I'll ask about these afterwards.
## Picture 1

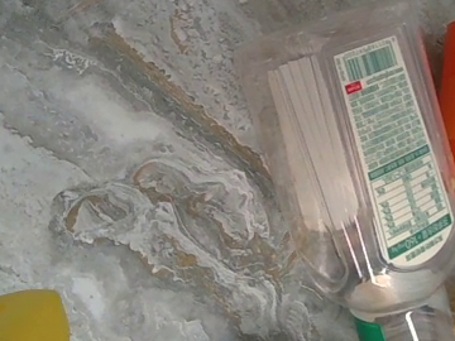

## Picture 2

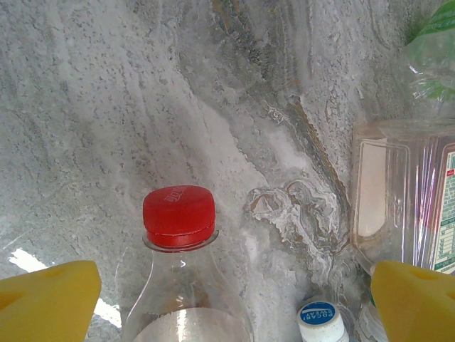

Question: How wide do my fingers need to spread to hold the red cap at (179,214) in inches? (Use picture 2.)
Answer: 1.1

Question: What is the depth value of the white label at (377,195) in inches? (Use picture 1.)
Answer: 6.4

